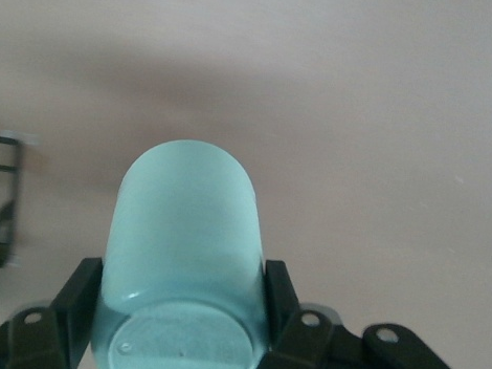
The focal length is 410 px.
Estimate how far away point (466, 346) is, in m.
0.460
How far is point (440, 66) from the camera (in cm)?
37.4
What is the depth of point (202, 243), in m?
0.138
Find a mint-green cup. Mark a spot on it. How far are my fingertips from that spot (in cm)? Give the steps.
Where the fingertips would meet: pixel (186, 279), depth ≈ 16.4 cm
Mint-green cup: pixel (181, 312), depth ≈ 12.0 cm
Forward = object depth − fingertip depth = 12.0 − 16.4 = -4.4 cm
Right of the fingertips ≈ 0.1 cm
Down from the fingertips ≈ -0.6 cm
Straight-line distance = √(forward² + right² + down²) = √((-4.4)² + 0.1² + (-0.6)²) = 4.4 cm
